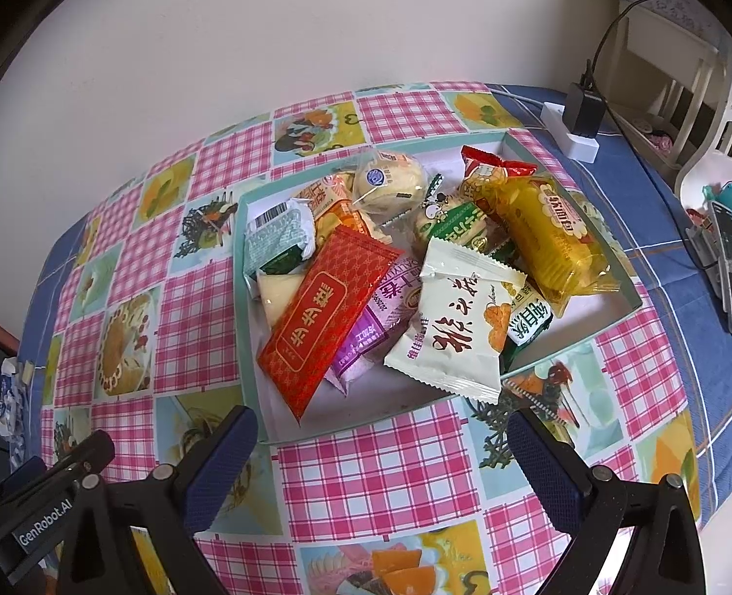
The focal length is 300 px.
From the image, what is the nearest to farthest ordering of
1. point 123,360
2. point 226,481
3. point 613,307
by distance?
point 226,481 → point 613,307 → point 123,360

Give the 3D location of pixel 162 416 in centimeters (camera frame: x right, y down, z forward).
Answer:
(-17.8, 9.8, 20.2)

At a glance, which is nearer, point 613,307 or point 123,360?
point 613,307

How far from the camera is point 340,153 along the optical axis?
0.327 metres

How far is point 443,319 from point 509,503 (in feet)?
0.419

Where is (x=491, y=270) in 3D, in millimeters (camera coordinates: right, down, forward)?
(77, -18, 174)

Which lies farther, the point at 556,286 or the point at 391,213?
the point at 391,213

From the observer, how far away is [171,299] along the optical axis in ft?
0.854

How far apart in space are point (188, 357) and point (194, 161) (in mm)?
322

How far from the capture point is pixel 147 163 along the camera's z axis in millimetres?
410

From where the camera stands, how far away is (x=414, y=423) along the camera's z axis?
17.9 cm

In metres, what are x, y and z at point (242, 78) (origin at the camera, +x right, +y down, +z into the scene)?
(-0.195, -0.344, 0.347)

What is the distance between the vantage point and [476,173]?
0.687 feet

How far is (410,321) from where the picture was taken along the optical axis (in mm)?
162

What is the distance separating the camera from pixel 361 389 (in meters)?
0.192

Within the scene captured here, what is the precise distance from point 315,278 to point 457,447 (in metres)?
0.141

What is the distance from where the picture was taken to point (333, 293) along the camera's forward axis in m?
0.177

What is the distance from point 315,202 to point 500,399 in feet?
0.672

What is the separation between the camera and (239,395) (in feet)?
0.669

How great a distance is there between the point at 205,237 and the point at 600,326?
0.389 m

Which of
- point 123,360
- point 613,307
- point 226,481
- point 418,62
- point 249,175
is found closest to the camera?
point 226,481

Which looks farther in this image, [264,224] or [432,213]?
[264,224]

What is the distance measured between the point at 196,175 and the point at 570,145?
0.503 m
